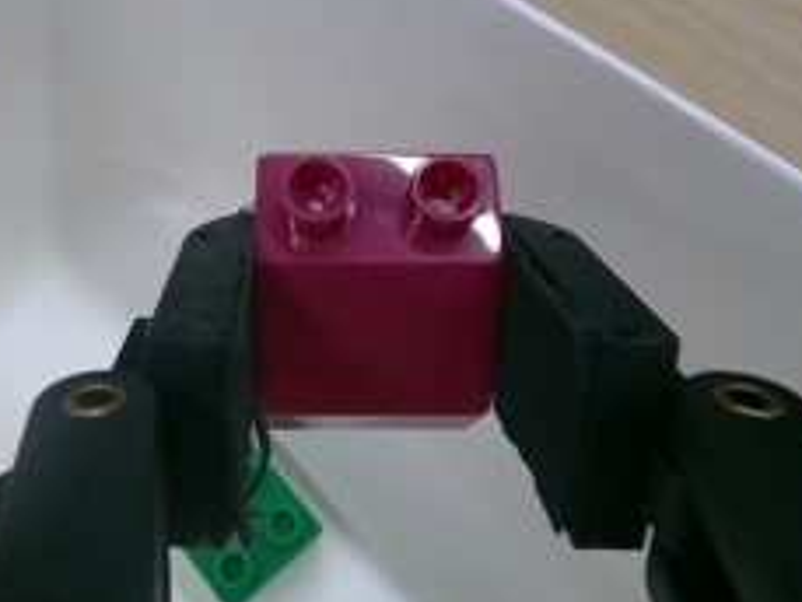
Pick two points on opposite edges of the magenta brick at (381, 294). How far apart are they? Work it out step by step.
Physical size ≈ 3.4 cm
Edges: (381, 155), (381, 421)
Apparent size = 421 − 155 = 266 px
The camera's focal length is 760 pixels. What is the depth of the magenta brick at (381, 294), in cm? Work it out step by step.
Depth = focal length × physical size ÷ apparent size = 760 × 3.4 ÷ 266 = 9.7 cm
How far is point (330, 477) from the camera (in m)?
0.225
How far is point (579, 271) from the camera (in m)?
0.085
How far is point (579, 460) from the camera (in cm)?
7.5
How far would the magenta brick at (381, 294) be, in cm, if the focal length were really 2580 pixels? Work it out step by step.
Depth = focal length × physical size ÷ apparent size = 2580 × 3.4 ÷ 266 = 33.0 cm
